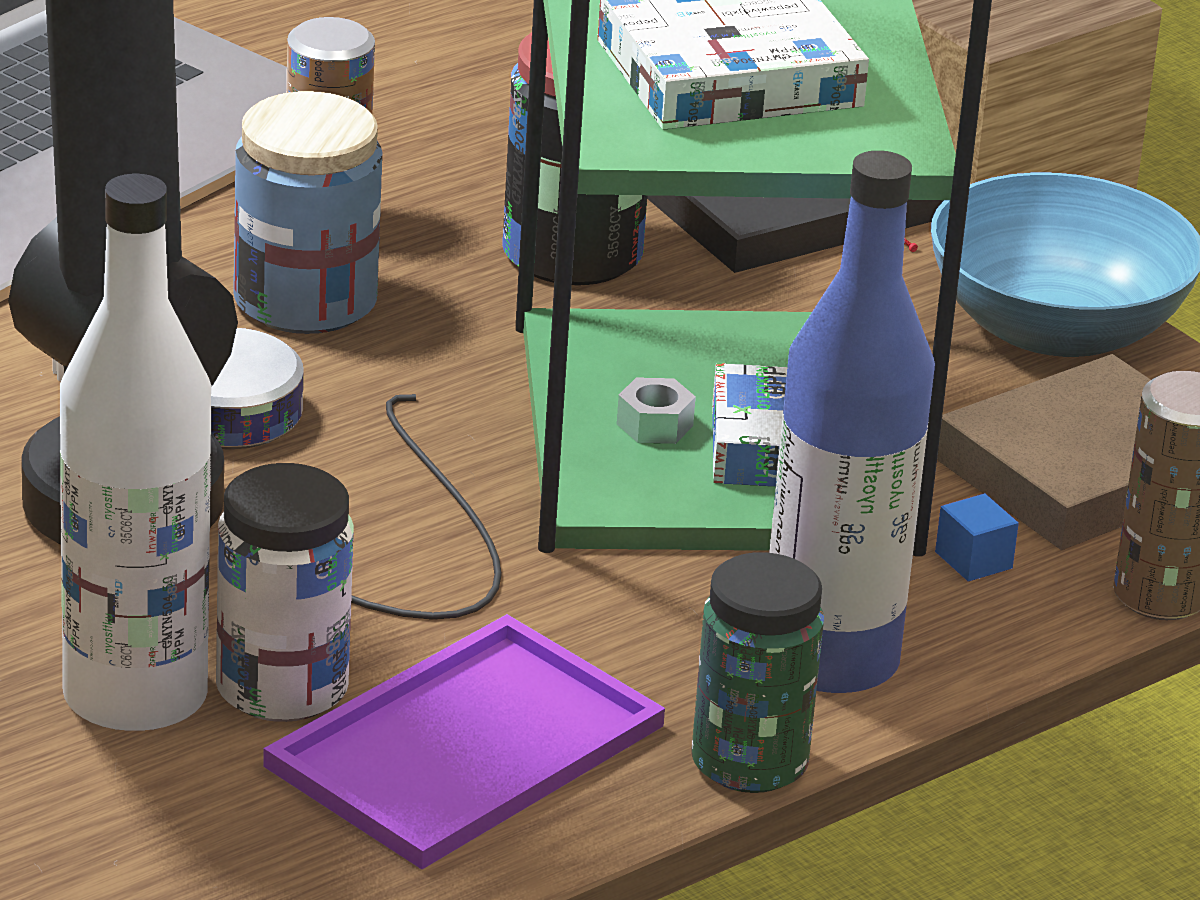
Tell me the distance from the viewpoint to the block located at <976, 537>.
2.40 metres
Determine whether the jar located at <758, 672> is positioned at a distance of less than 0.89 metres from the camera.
no
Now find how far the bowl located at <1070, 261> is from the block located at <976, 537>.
0.35 metres
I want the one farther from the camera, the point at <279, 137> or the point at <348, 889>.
the point at <279, 137>
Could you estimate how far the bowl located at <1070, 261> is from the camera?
2.70 metres
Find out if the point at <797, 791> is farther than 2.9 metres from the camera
no
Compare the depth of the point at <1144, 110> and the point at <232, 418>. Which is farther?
the point at <1144, 110>
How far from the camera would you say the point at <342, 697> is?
2.28 metres
